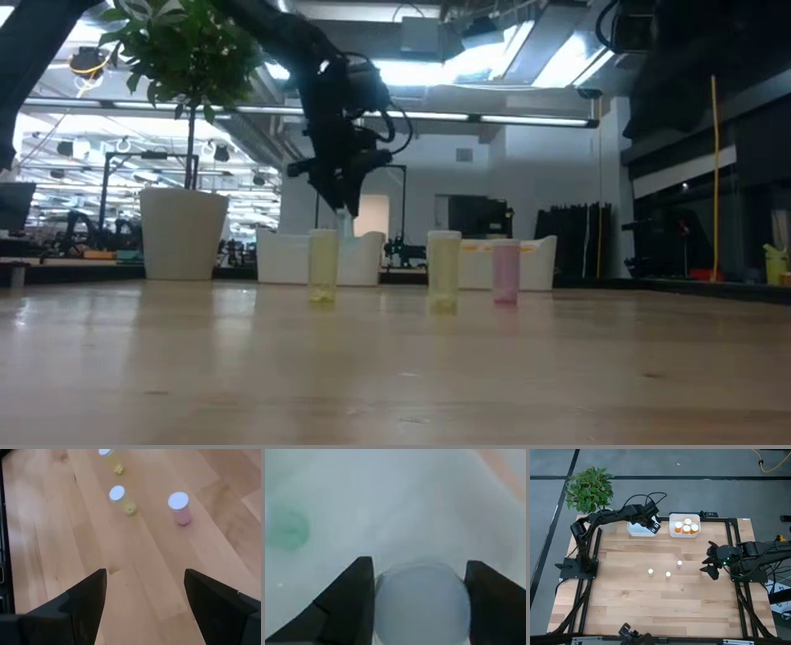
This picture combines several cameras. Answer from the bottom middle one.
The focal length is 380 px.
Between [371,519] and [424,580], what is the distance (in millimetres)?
121

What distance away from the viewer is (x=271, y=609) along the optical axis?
22.1cm

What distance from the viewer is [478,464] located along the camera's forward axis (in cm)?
21.6

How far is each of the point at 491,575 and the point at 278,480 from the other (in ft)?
0.53

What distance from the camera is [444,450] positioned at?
217 millimetres

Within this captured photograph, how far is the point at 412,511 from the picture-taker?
8.56 inches

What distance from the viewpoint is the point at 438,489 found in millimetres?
217

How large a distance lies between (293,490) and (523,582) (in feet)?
0.47

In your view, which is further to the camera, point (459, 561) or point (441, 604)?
point (459, 561)

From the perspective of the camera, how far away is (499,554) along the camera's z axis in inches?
8.45

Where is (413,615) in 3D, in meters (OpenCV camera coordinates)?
(0.005, 0.018, 0.102)

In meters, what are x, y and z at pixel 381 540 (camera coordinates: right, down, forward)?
(-0.008, -0.004, 0.218)

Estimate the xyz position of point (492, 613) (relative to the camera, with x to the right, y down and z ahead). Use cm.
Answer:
(2.0, 1.4, 8.0)

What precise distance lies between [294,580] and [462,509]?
0.346 feet

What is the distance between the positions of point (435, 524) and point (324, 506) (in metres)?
0.07

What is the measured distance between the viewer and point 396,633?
0.10 m

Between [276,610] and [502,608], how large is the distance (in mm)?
173

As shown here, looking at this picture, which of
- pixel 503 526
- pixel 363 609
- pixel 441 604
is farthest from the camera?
pixel 503 526

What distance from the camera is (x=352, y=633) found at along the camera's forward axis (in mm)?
66

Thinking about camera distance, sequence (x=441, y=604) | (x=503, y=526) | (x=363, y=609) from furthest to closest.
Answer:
(x=503, y=526) → (x=441, y=604) → (x=363, y=609)

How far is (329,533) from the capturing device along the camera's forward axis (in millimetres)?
220

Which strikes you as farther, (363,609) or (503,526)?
(503,526)
